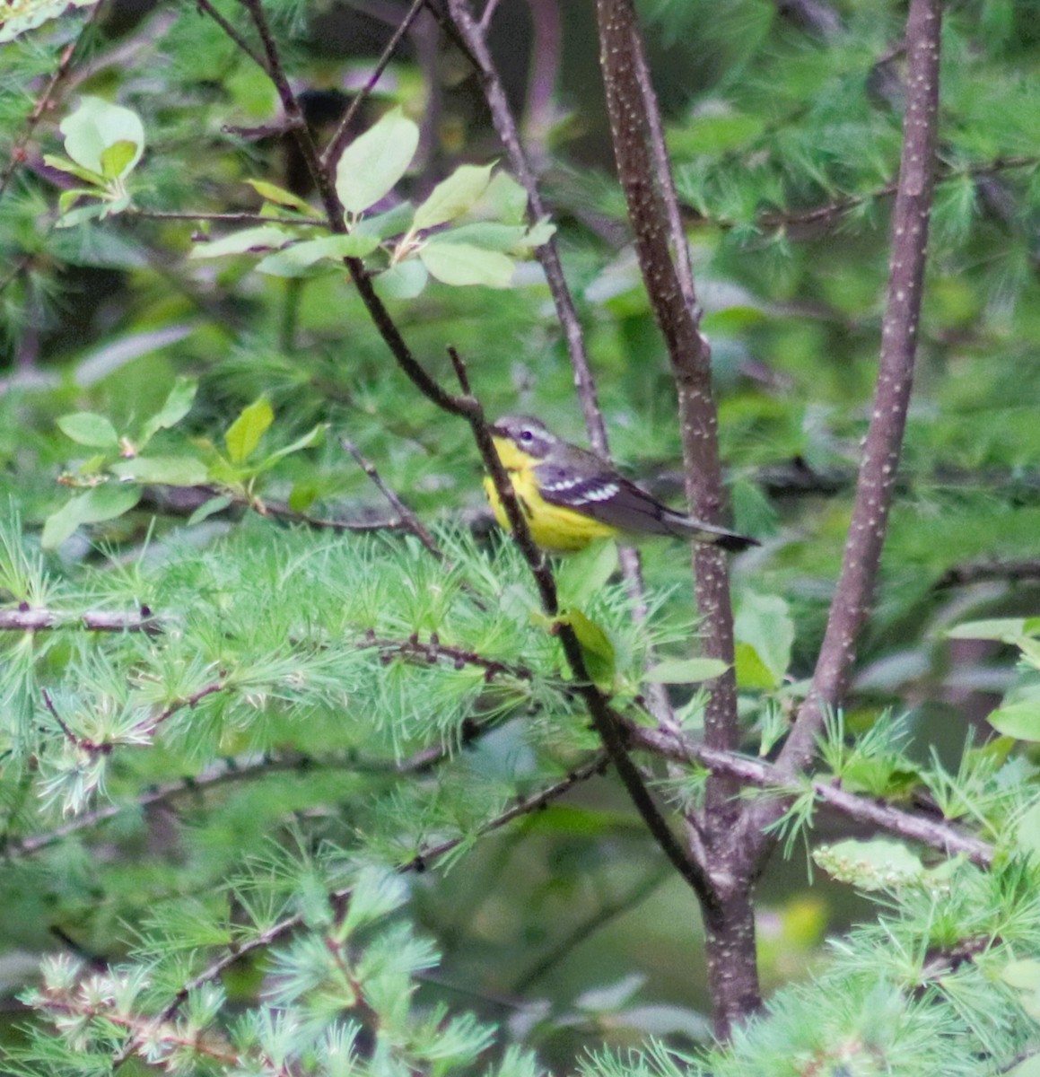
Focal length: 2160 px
### Tell me the distance between the leaf at [314, 254] and the branch at [407, 866]. Use a full sentence.
The distance from the leaf at [314, 254] to the branch at [407, 866] is 0.341m.

### Between the branch at [407, 866] and the leaf at [314, 254], which is further from where the shot was taken? Use a full sentence.
Of the leaf at [314, 254] and the branch at [407, 866], the one farther from the camera is the branch.

### Work out how long the leaf at [314, 254] is. Use a full sentence.
The real-world length of the leaf at [314, 254] comes to approximately 0.048m.

